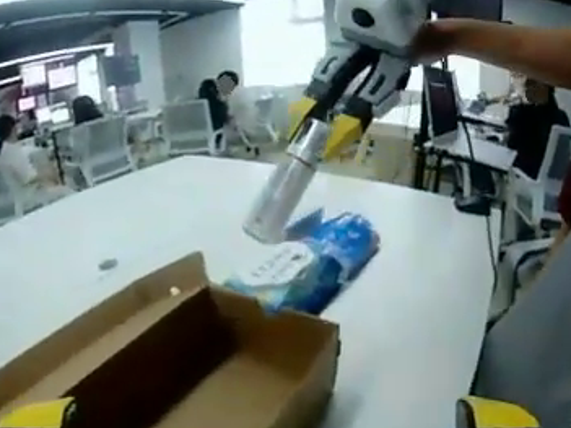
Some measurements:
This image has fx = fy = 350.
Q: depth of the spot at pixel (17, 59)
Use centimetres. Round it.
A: The camera is 425cm from the spot at pixel (17, 59).
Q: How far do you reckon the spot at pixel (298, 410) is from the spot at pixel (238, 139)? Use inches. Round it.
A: Estimated: 138in.
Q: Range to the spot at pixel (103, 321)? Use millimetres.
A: I'd estimate 395mm.
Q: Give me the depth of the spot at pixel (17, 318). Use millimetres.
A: Roughly 417mm.
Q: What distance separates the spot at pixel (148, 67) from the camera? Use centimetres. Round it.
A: 597cm, roughly.
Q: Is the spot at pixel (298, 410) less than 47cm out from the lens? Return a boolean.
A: True
